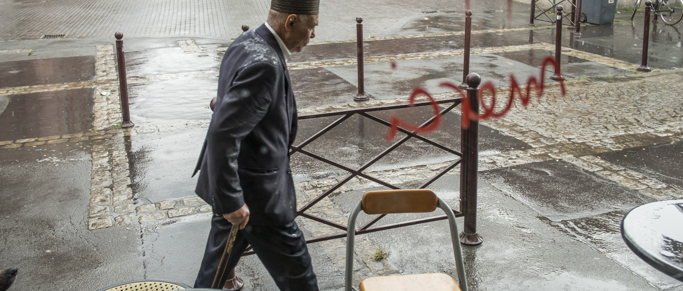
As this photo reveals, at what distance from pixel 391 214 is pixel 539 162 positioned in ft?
6.36

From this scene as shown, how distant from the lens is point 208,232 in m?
4.69

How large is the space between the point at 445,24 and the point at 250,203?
13.7 metres

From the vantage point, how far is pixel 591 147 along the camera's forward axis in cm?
653

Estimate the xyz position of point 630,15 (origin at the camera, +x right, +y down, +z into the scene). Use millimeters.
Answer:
(7834, -3535, 16766)

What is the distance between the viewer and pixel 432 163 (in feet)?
20.4

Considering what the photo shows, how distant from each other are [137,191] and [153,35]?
9.95 metres

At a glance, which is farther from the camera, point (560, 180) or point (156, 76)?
point (156, 76)

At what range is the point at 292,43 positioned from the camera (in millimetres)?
2885

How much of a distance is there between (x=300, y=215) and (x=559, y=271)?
176cm

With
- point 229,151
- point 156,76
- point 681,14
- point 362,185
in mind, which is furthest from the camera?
point 681,14

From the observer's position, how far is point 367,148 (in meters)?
6.72

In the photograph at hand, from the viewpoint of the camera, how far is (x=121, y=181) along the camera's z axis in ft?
19.2

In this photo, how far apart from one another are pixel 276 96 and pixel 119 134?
202 inches

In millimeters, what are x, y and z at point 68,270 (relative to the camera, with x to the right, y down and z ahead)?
(-1882, 860, 4190)

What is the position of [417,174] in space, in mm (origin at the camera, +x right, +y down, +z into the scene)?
(738, 284, 5924)

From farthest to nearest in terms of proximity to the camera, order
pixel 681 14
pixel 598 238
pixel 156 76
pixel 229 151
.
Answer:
pixel 681 14 > pixel 156 76 > pixel 598 238 > pixel 229 151

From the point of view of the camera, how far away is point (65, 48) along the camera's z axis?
43.1 ft

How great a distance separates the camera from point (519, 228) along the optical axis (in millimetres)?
4759

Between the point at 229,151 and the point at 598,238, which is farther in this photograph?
the point at 598,238

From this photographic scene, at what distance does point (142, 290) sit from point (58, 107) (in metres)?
6.39

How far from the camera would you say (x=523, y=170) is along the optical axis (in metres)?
5.98

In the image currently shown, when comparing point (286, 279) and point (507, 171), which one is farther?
point (507, 171)
